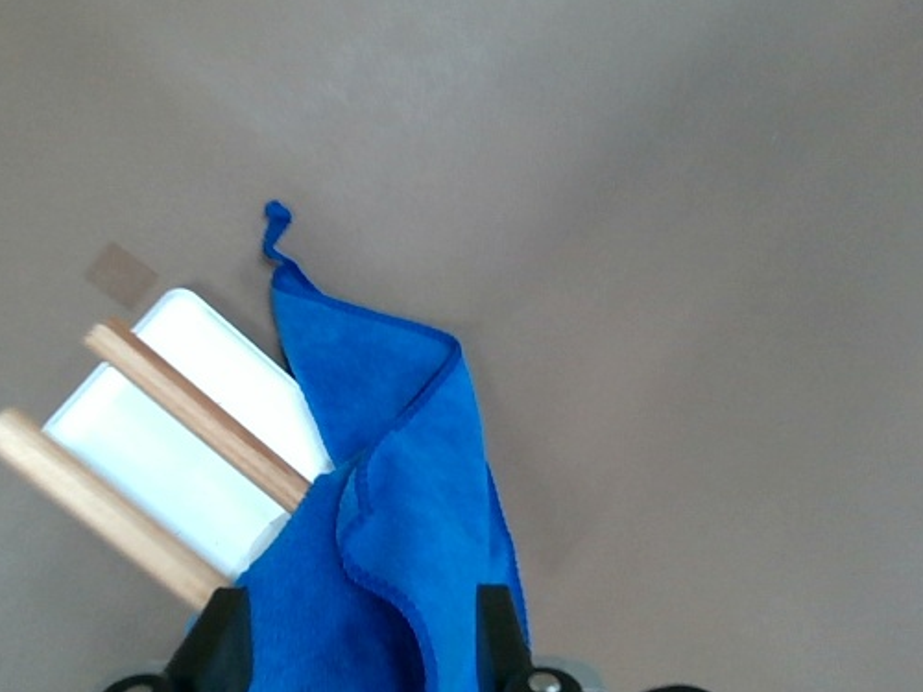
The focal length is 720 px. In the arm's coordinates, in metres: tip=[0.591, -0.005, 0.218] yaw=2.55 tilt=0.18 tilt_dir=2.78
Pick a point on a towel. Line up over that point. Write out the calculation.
Towel: pixel (362, 591)
Going straight down, the gripper lands at: (331, 498)
Offset right in the picture: about 0.009 m
Offset up in the picture: about -0.030 m
Picture right, in the arm's axes = (cos(yaw), sin(yaw)) = (cos(2.55), sin(2.55)) = (-0.830, 0.558)
Picture up, in the arm's axes = (-sin(yaw), cos(yaw)) = (-0.558, -0.830)
Move = offset right * picture right + offset up * picture up = 0.009 * (-0.830, 0.558) + (-0.030) * (-0.558, -0.830) = (0.009, 0.030) m
Goal = tip + move = (0.591, -0.005) + (0.009, 0.030) = (0.600, 0.025) m
Distance to move = sqrt(0.009^2 + 0.030^2) = 0.031 m
Lined up before the move (within 0.02 m)? 0.031 >= 0.02, so no
